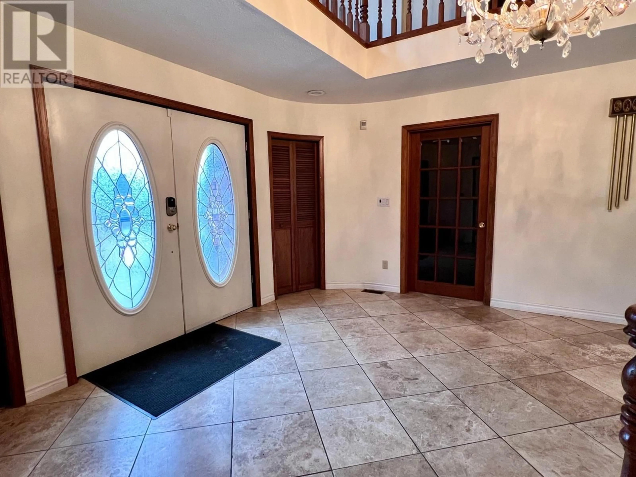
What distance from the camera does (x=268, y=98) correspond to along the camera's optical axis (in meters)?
3.66

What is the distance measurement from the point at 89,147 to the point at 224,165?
121cm

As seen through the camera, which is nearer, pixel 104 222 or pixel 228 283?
pixel 104 222

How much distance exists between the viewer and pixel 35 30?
6.43 feet

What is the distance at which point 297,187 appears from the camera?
412 centimetres

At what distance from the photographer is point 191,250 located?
300 centimetres

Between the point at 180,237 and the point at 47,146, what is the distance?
3.72 ft

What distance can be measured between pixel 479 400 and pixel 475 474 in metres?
0.60

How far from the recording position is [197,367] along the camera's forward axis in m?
2.46

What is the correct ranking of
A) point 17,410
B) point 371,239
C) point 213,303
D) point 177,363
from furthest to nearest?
point 371,239 → point 213,303 → point 177,363 → point 17,410

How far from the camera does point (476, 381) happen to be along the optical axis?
222cm

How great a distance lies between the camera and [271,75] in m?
3.03

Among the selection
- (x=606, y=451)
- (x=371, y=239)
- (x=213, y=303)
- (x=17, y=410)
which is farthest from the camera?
(x=371, y=239)

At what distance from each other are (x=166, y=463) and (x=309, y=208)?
123 inches

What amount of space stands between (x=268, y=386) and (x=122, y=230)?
5.28 feet

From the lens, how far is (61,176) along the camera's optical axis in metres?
2.14

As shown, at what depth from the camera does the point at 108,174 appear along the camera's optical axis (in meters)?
2.38

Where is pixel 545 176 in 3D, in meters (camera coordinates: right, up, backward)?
(2.31, 0.63, -3.27)

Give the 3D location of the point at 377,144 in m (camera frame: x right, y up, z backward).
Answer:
(0.75, 1.20, -4.08)

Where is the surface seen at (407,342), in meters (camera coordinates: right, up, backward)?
(0.78, -0.91, -2.82)

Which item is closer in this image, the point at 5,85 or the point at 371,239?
the point at 5,85

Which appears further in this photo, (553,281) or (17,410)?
(553,281)

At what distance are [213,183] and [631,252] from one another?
403 cm
